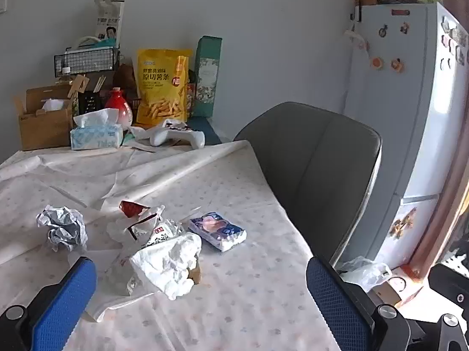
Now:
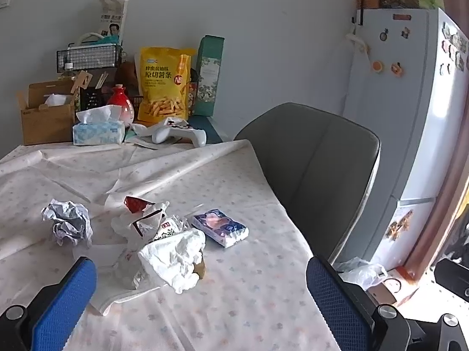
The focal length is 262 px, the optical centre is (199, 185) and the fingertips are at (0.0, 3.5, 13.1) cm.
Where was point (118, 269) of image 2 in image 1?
[112, 275]
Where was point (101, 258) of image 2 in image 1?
[98, 262]
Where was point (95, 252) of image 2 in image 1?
[90, 258]
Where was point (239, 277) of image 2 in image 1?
[236, 281]
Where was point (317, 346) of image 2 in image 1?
out of view
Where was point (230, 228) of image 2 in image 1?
[227, 232]
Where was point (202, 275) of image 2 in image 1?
[198, 280]
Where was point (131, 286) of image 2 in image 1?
[124, 292]
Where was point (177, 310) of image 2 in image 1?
[172, 316]
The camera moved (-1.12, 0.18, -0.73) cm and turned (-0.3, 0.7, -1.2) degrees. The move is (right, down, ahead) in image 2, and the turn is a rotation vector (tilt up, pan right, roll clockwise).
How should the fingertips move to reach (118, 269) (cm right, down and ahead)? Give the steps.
Match in image 1: (112, 275)
Lens distortion: too large to triangulate
Estimated depth ≈ 29.0 cm
Right of the camera ≈ -9.6 cm
Down from the camera ≈ 10.1 cm
From the fingertips = (right, down, depth) − fingertips = (-9.6, 10.1, 29.0) − (0.0, 3.5, 13.1) = (-9.6, 6.6, 15.9) cm
Between the fingers? no
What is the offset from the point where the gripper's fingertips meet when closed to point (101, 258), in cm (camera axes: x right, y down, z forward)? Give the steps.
Match in image 1: (98, 262)
Lens distortion: too large to triangulate
Estimated depth ≈ 30.8 cm
Right of the camera ≈ -12.5 cm
Down from the camera ≈ 9.4 cm
From the fingertips = (right, down, depth) − fingertips = (-12.5, 9.4, 30.8) − (0.0, 3.5, 13.1) = (-12.5, 5.9, 17.7) cm
Between the fingers? no
